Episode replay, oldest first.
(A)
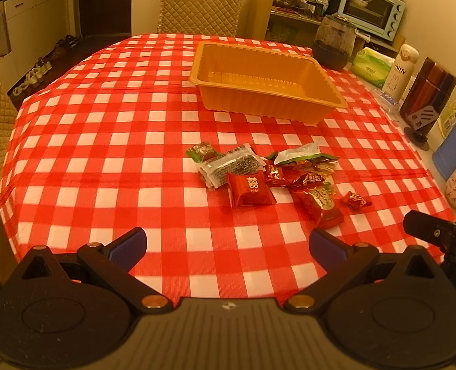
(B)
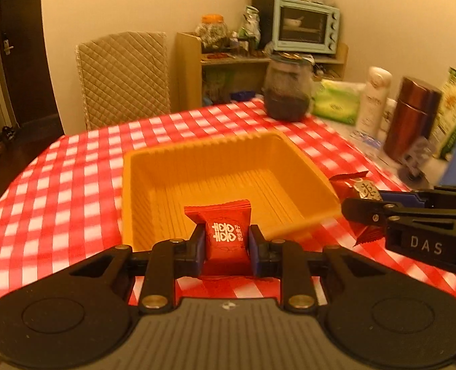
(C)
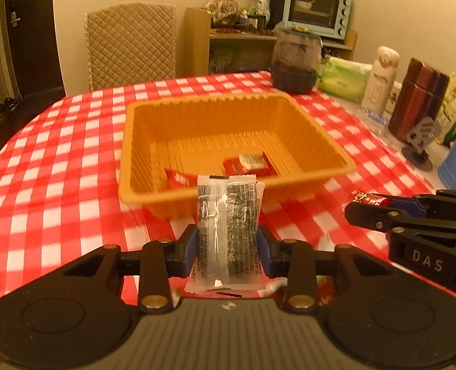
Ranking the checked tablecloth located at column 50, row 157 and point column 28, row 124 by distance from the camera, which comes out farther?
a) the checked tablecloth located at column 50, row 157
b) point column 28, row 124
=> b
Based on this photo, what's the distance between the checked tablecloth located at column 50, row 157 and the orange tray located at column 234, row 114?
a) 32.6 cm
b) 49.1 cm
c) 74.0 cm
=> a
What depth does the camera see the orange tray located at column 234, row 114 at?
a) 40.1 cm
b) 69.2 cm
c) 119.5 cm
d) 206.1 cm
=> a
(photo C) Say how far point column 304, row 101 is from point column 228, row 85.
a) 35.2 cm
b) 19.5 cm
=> b
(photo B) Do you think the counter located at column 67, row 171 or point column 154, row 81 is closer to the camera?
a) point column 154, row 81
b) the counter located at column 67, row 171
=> b
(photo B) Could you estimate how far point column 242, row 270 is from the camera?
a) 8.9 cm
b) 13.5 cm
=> b
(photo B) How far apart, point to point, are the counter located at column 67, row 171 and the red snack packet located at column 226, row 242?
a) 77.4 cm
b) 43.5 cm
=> b
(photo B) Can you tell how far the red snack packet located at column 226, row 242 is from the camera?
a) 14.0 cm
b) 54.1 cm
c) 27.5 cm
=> a
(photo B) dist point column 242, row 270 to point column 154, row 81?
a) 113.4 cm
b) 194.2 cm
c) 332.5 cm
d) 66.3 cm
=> a
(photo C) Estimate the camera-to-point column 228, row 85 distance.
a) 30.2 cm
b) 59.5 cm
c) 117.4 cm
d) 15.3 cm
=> b
